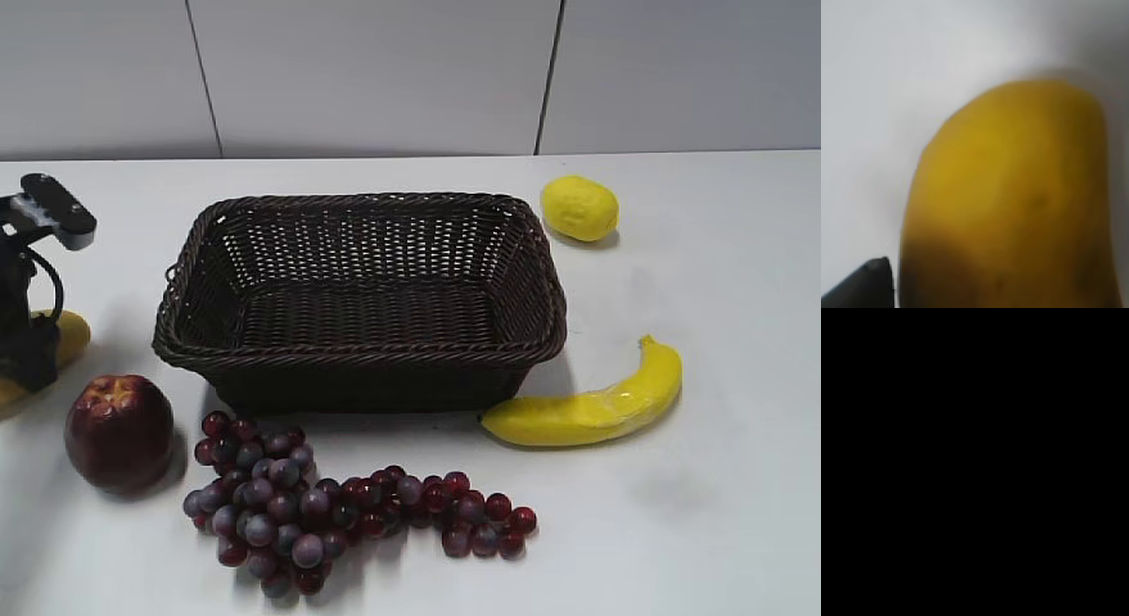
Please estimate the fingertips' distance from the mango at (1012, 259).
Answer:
1.8 centimetres
